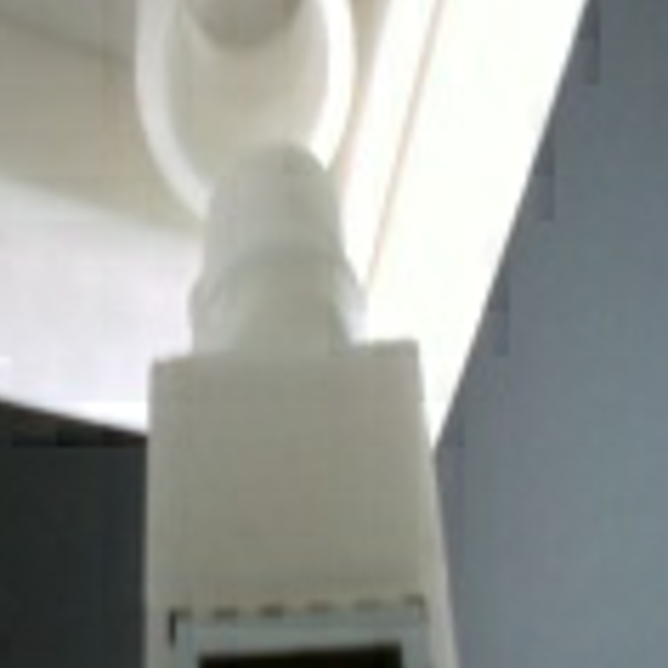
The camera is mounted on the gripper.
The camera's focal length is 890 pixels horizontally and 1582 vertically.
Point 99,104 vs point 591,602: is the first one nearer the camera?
Yes.

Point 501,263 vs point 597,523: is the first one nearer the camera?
Yes.

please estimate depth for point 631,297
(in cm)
I'd say 20.4 centimetres.

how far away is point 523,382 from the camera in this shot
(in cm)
It's about 21.0 centimetres away.

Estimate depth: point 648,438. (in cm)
Looks like 22.2 centimetres.

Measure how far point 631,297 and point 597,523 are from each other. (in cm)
Estimated: 4.2 centimetres.

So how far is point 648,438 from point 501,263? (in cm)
roughly 5.3 centimetres

